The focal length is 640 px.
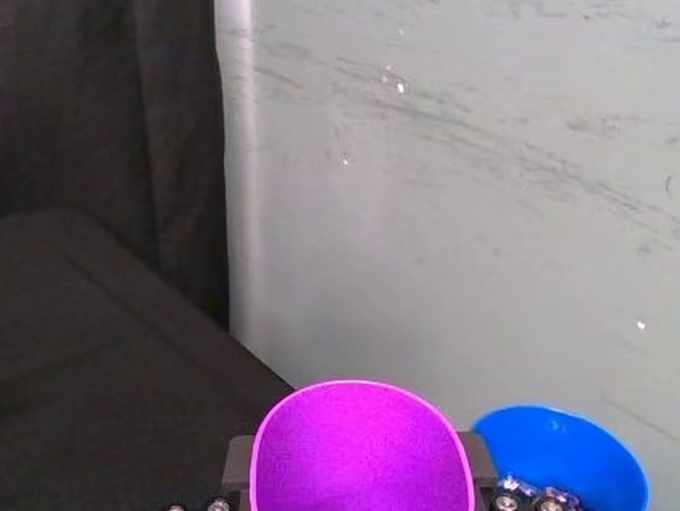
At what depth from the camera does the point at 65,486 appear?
420 mm

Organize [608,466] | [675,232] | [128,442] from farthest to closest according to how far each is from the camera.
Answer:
[675,232] > [128,442] > [608,466]

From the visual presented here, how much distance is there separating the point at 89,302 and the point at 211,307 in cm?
41.1

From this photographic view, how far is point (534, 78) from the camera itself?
0.58 meters

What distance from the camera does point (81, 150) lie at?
31.12 inches

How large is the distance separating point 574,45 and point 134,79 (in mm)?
520

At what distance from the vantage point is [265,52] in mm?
897

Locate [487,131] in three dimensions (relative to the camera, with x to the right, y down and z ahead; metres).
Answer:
(0.146, -0.123, 0.638)

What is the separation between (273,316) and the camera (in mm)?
1085

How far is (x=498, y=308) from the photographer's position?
2.259ft

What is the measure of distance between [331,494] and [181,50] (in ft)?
2.46

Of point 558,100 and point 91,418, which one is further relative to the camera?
point 558,100

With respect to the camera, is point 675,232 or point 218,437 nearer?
point 218,437

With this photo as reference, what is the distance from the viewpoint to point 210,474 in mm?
440

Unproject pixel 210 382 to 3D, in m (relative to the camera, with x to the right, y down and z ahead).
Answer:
(-0.109, 0.106, 0.525)

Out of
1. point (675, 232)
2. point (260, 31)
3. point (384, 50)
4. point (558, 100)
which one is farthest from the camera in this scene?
point (260, 31)

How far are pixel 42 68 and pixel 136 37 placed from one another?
0.384ft

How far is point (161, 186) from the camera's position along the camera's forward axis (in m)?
0.87

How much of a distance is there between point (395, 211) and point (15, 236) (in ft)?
1.49

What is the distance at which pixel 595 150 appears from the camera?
557 millimetres

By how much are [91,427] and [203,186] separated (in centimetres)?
50.6

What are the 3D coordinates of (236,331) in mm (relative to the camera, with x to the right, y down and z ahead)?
(-194, 141, 1172)

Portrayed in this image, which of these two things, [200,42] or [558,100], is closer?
[558,100]
